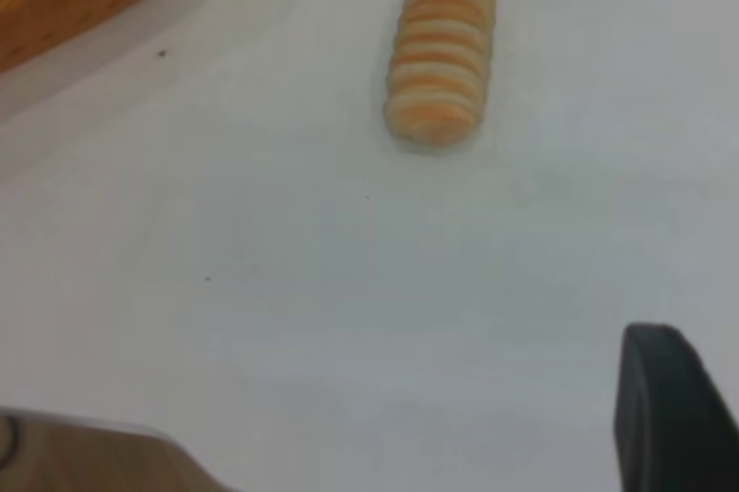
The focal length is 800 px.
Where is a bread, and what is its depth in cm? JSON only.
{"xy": [439, 72], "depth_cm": 47.6}
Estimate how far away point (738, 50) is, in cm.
53.9
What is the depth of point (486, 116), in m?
0.51
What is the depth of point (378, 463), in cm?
40.4
